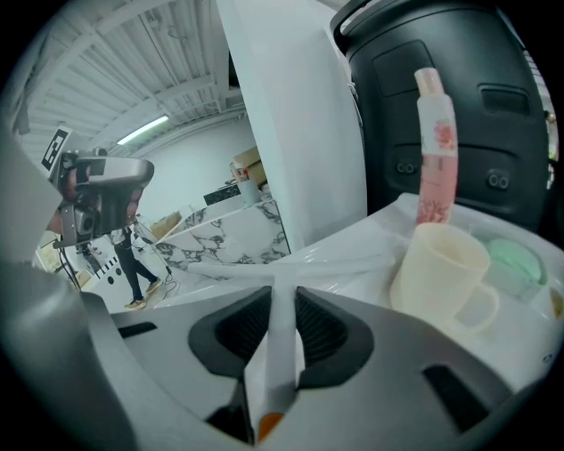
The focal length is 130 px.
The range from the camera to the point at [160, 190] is 3.00 m.
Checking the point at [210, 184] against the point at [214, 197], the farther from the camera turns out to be the point at [210, 184].
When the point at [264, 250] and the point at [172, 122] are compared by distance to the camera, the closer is the point at [264, 250].
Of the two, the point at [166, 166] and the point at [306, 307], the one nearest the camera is the point at [306, 307].
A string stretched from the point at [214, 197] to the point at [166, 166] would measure 3.24 m.
